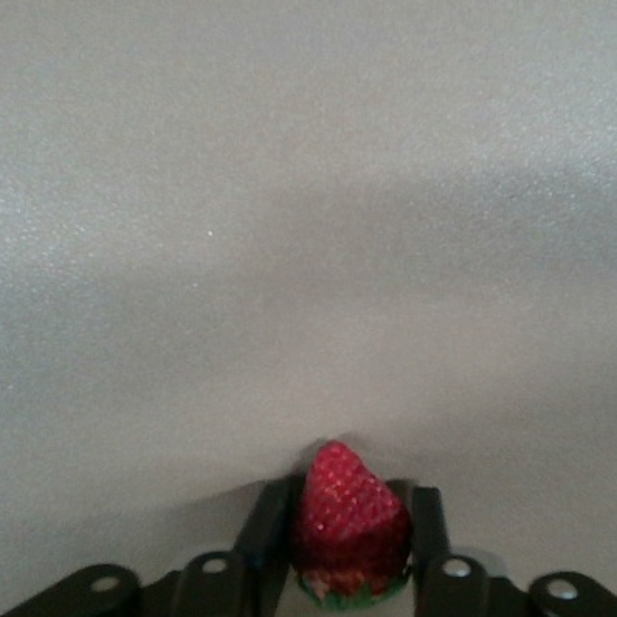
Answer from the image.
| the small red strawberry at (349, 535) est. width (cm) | 2.8 |
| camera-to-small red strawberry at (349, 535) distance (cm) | 13.7 |
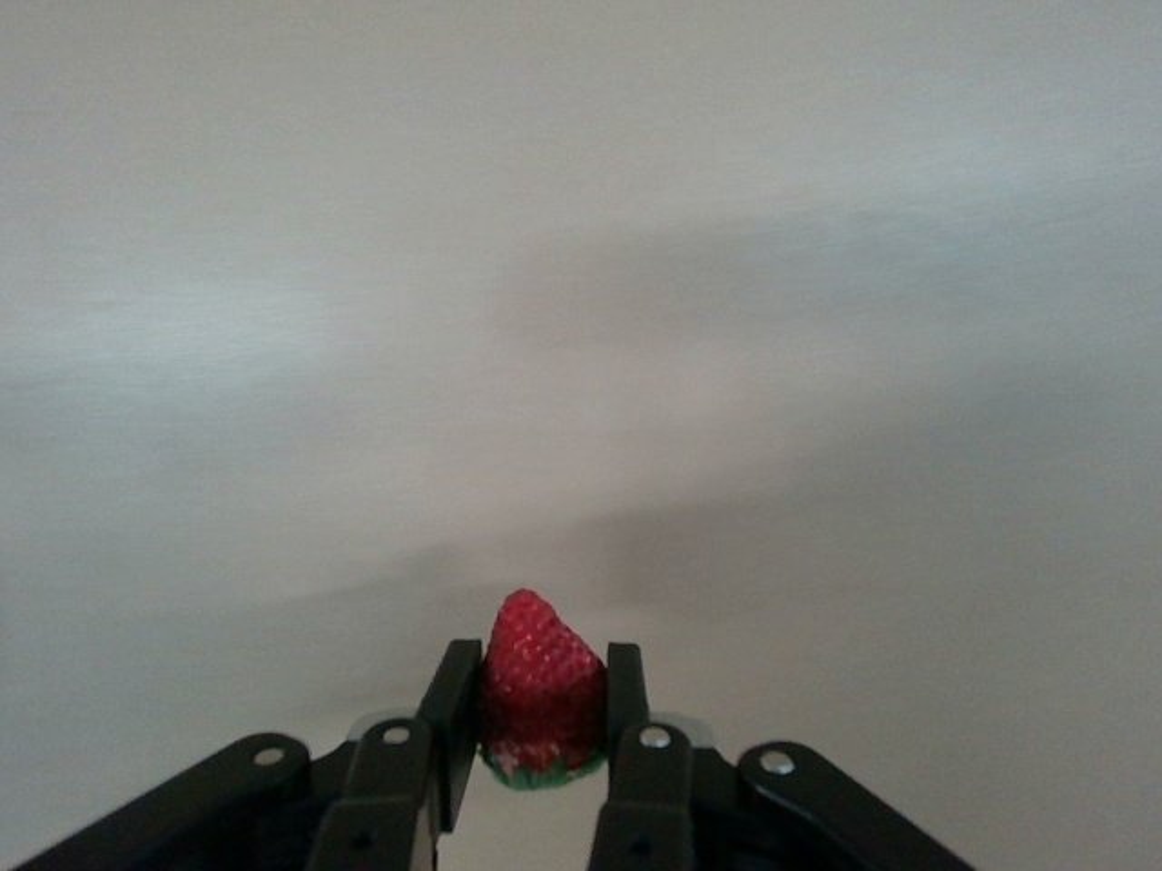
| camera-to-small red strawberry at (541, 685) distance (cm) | 14.1 |
